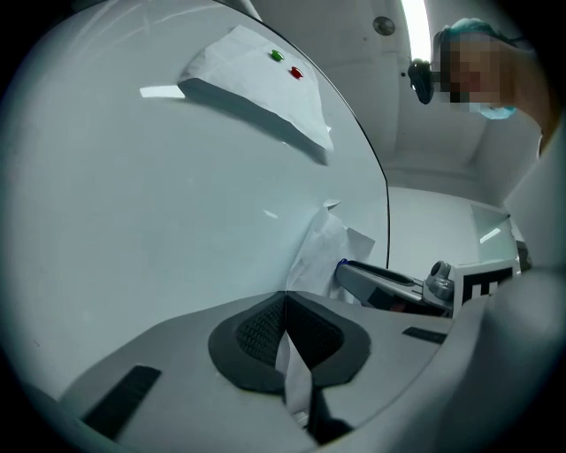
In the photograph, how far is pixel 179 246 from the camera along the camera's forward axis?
69 mm

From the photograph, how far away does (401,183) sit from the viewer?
4.590 feet

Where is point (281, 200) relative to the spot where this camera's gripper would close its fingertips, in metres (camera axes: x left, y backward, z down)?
(0.011, -0.013, -0.077)

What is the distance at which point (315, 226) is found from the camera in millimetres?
146

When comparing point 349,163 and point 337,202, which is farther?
point 349,163

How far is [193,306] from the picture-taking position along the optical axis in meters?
0.068

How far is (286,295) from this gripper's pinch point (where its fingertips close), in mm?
12

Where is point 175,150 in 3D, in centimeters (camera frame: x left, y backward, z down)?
(7.4, -6.9, -5.1)

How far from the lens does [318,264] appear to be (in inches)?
5.83

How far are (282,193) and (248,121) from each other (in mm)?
78

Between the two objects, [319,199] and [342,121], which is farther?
[342,121]

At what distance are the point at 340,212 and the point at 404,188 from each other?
75.37 inches

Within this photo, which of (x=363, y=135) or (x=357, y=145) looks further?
(x=363, y=135)

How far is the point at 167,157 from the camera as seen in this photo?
0.065 meters

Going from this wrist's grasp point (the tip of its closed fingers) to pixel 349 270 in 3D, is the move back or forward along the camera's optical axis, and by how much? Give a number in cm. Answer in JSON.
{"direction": "forward", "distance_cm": 3.6}

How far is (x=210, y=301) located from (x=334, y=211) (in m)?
0.176

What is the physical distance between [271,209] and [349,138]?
31.3 centimetres

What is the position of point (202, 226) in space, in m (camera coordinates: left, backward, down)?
(0.054, -0.079, 0.001)

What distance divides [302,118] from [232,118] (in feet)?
0.316

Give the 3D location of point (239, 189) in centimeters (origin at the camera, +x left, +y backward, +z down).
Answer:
(3.5, -9.8, -2.8)

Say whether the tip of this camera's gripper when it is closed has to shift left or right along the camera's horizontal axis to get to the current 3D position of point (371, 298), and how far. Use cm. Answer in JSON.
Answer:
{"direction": "right", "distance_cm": 8.5}

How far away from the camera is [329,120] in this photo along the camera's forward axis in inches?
8.57

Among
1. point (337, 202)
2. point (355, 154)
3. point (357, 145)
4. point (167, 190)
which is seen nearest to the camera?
point (167, 190)

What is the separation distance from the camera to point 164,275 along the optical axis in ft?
0.199

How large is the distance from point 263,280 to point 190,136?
12.4 centimetres

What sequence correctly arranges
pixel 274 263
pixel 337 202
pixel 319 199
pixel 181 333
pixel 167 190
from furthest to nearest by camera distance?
1. pixel 337 202
2. pixel 319 199
3. pixel 274 263
4. pixel 167 190
5. pixel 181 333

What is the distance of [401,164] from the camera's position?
5.214ft
